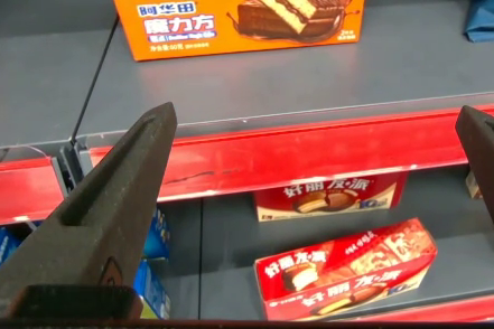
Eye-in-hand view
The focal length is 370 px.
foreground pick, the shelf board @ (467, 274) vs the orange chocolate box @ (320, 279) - the orange chocolate box
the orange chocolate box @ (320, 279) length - 24.4 centimetres
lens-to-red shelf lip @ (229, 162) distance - 23.6 centimetres
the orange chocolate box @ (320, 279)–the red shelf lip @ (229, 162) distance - 30.4 centimetres
